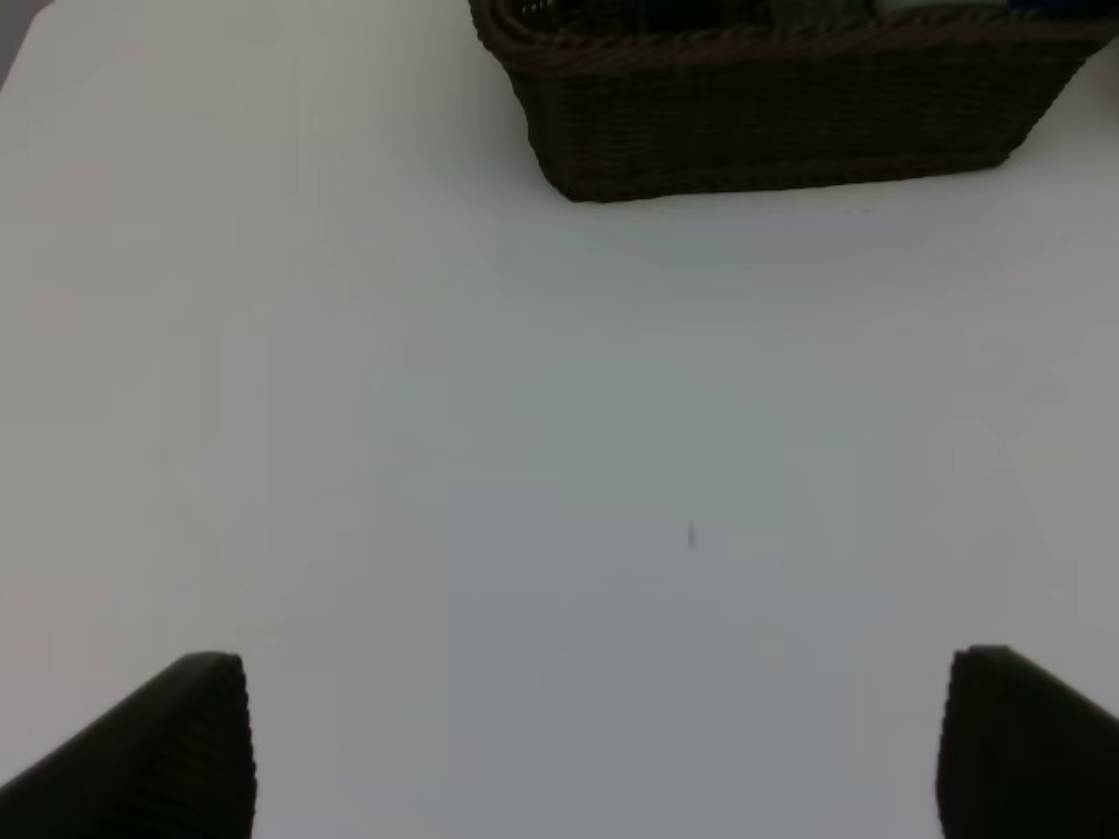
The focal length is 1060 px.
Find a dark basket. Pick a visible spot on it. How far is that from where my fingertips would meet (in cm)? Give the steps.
Where the fingertips would meet: pixel (597, 684), depth ≈ 12.4 cm
Dark basket: pixel (787, 124), depth ≈ 48.3 cm
Ahead = object depth - fingertip depth = 48.3 - 12.4 = 35.9 cm
Right of the fingertips ≈ 9.6 cm
Down from the fingertips ≈ -16.6 cm
Distance = √(ahead² + right² + down²) = √(35.9² + 9.6² + (-16.6)²) = 40.7 cm
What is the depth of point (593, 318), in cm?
48.5
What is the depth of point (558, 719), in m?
0.380
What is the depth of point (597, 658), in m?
0.393
